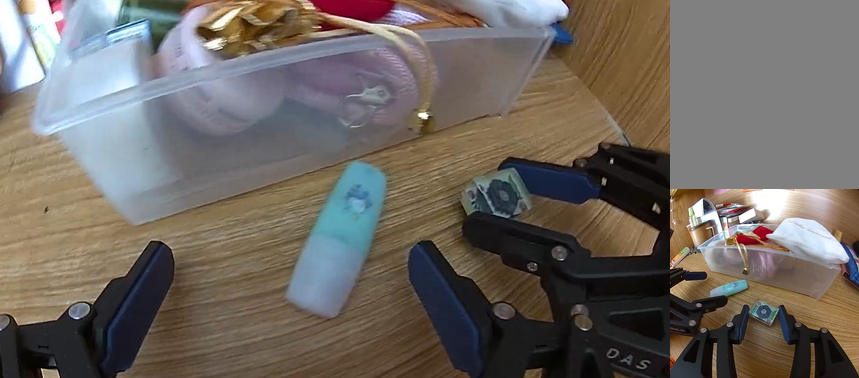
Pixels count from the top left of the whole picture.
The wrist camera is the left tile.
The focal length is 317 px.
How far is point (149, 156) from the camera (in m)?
0.100
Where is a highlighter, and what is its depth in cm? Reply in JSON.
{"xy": [340, 237], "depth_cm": 11.9}
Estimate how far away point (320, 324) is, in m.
0.110
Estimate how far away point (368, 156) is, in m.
0.163
